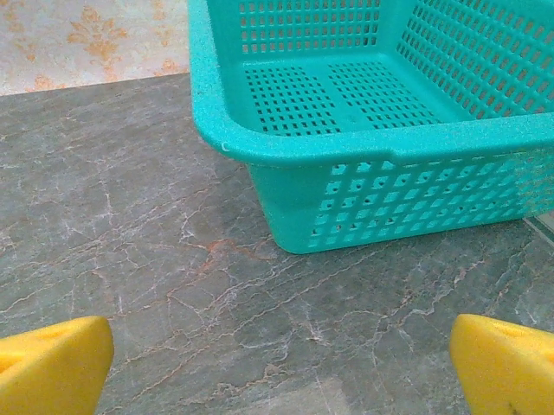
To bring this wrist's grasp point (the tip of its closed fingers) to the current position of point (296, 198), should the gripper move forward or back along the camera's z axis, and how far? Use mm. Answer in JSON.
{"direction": "forward", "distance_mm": 55}

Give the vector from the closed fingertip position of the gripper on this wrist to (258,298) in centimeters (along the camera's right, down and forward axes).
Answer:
(-1.3, 1.7, 9.3)

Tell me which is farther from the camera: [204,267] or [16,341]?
[204,267]

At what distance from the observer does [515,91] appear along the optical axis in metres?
0.26

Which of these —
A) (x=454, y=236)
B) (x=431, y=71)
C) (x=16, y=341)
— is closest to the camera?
(x=16, y=341)

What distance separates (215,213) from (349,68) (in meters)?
0.27

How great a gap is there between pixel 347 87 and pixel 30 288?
32.5 cm

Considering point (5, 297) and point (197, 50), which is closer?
point (197, 50)

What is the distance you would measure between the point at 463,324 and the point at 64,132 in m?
0.33

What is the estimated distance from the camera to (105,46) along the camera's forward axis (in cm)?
37.7

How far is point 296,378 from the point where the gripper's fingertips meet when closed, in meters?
0.08

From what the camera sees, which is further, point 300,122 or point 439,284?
point 300,122

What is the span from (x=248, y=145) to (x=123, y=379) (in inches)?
5.04

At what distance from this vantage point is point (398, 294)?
0.19 meters

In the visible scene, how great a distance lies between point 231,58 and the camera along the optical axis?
37.8cm

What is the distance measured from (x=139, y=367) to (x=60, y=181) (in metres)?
0.17

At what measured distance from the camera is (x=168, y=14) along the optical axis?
377mm

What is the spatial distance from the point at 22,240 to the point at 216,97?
0.17 meters

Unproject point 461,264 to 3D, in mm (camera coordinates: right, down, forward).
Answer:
(111, 36, 205)

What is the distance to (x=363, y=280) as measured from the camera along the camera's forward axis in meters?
0.20

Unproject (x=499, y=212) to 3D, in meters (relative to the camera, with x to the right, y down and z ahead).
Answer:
(0.132, 0.005, 0.202)

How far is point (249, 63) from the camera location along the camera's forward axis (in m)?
0.39

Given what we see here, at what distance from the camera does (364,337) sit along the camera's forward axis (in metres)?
0.17

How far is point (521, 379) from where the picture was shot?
6.8 cm

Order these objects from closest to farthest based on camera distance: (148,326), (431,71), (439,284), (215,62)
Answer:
(215,62)
(148,326)
(439,284)
(431,71)

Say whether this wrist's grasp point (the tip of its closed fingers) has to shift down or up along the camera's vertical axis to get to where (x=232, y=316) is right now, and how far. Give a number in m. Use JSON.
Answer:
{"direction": "down", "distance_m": 0.024}

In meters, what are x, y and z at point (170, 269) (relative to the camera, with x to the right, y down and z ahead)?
(-0.065, 0.038, 0.199)
